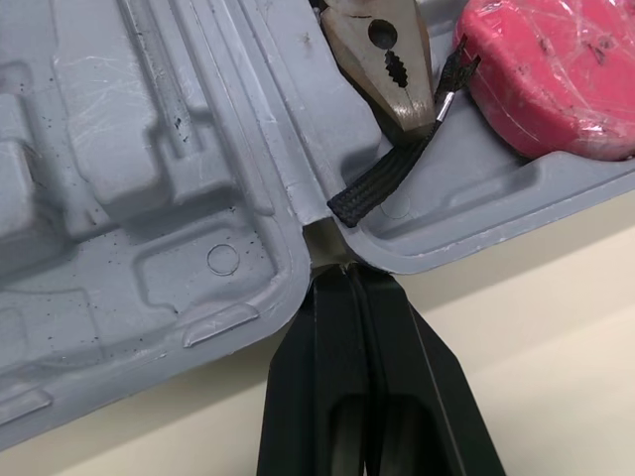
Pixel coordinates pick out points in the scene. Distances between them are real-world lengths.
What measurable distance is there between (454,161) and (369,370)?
0.069 meters

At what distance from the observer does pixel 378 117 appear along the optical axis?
3.80 inches

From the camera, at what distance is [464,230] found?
8.7 centimetres

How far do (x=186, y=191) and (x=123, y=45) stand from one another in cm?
4.0

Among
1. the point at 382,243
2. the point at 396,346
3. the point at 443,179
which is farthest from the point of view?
the point at 443,179

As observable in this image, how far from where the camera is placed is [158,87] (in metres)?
0.095

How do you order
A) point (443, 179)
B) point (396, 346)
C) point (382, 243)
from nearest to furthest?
point (396, 346) < point (382, 243) < point (443, 179)

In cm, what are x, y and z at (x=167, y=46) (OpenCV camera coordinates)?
(-3.7, -4.7, 9.4)

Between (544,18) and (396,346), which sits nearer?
(396,346)

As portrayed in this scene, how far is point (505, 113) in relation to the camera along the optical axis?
0.335 ft

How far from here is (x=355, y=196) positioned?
82 millimetres

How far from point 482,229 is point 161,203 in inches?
2.87

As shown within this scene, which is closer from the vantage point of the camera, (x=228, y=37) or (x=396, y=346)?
(x=396, y=346)

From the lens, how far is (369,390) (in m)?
0.062

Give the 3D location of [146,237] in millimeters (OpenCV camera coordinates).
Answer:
(-41, 0, 94)

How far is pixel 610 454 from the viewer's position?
0.099 meters

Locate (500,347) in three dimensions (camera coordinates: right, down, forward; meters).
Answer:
(0.050, 0.030, 0.104)

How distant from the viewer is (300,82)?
0.301 feet

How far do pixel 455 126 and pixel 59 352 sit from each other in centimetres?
11.6

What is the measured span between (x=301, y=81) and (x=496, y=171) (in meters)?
0.059

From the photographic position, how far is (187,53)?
0.308 ft

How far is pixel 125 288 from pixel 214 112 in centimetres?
4.6
